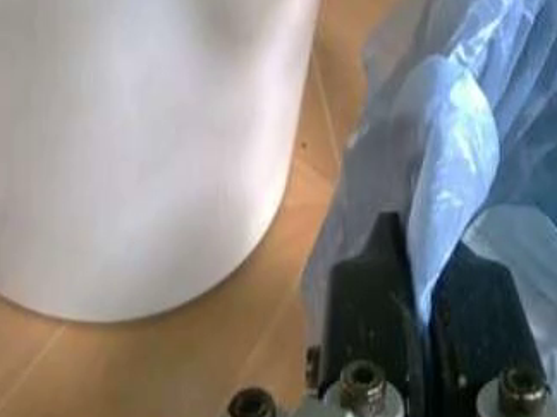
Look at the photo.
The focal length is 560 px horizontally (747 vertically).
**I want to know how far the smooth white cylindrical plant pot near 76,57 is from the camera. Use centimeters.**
about 32.7 centimeters

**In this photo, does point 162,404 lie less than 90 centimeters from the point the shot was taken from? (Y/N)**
Y

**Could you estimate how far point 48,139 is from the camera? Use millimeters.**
about 368 millimeters

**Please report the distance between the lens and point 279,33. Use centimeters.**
about 39.4 centimeters

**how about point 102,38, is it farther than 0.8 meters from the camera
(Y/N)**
N

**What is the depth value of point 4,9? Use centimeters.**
about 30.7 centimeters

